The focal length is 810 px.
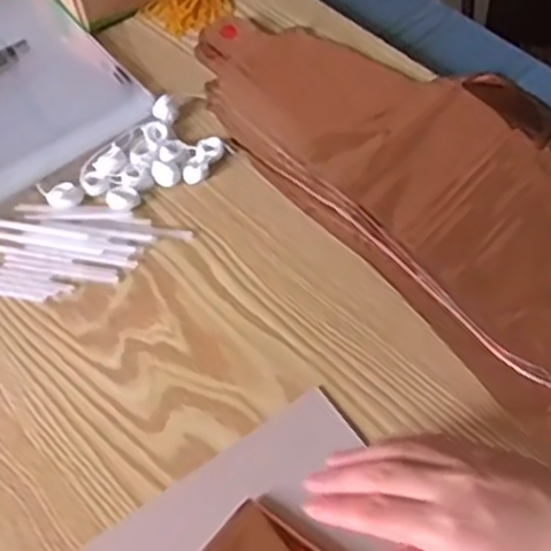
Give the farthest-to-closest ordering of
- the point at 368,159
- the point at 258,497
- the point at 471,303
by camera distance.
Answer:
the point at 368,159 → the point at 471,303 → the point at 258,497

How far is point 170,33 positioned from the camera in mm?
693

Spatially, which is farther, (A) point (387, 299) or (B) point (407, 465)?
(A) point (387, 299)

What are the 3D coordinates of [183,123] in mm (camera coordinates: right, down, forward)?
(-70, -117, 630)

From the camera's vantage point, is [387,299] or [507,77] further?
[507,77]

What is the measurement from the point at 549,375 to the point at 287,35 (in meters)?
0.35

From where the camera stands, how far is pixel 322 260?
553 millimetres

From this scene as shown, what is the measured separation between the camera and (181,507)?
1.523 feet

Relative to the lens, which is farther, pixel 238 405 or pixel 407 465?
pixel 238 405

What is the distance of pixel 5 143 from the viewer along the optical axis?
2.078 ft

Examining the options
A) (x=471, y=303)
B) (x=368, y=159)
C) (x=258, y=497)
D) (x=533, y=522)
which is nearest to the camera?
(x=533, y=522)

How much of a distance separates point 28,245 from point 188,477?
0.21 m

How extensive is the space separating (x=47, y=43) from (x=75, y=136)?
11.2cm

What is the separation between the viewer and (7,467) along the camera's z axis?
0.49 meters

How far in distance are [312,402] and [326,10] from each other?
360 mm

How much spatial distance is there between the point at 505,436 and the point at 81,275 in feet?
0.97

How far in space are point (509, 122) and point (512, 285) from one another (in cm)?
16.3

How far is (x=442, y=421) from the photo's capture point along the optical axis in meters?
0.48

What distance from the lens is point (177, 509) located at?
0.46m

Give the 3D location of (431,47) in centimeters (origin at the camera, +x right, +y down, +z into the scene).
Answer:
(13.7, -19.8, 69.6)

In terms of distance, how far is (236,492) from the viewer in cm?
46.5

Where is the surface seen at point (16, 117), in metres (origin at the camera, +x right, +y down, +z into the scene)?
(-0.200, -0.123, 0.648)

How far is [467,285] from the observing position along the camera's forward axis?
529 mm
